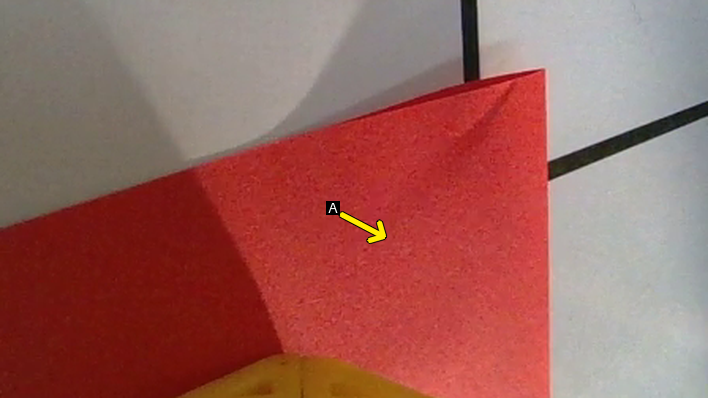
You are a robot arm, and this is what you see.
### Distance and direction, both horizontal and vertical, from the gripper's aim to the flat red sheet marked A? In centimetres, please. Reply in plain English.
It needs 1.3 cm to the right and 2.0 cm up.

